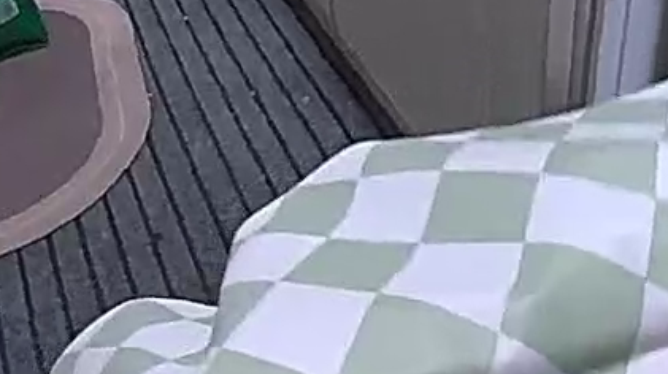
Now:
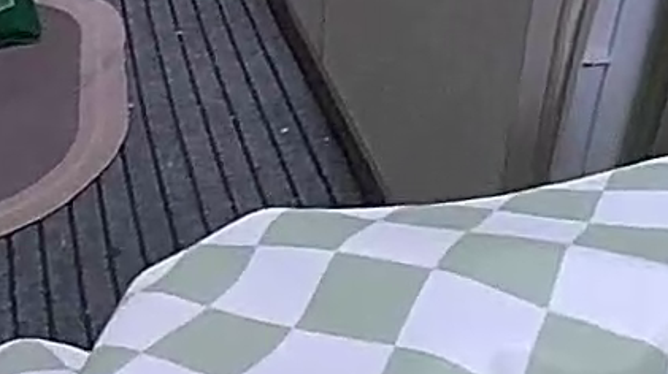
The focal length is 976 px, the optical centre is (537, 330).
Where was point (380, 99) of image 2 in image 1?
[401, 55]
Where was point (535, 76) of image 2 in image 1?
[563, 11]
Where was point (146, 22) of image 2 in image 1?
[152, 14]
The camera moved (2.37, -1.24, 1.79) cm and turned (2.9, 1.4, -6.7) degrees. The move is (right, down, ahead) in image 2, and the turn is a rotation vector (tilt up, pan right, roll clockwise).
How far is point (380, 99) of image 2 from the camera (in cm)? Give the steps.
In image 1: (401, 55)
Lens distortion: too large to triangulate
Depth by eye ≈ 83.2 cm
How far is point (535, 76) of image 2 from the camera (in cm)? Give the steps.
In image 1: (563, 11)
Lens distortion: too large to triangulate
Depth by eye ≈ 55.8 cm
